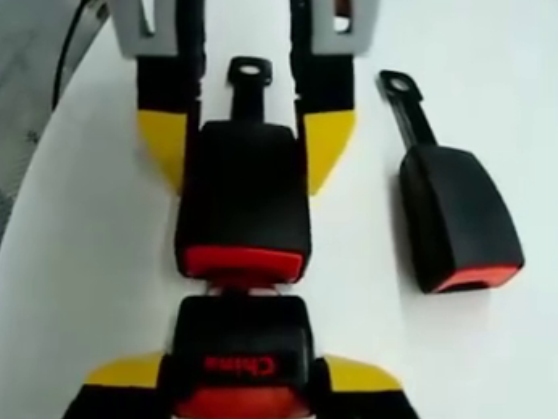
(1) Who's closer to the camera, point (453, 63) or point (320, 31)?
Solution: Point (320, 31)
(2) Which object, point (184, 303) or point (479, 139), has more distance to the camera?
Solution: Point (479, 139)
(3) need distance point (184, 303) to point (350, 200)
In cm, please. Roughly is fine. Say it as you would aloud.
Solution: Ten centimetres
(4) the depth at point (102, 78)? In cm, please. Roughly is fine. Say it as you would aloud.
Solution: Twenty centimetres
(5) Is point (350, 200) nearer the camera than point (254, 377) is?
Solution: Nope
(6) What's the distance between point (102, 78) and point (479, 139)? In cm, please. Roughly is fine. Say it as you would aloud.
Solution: Twenty-seven centimetres
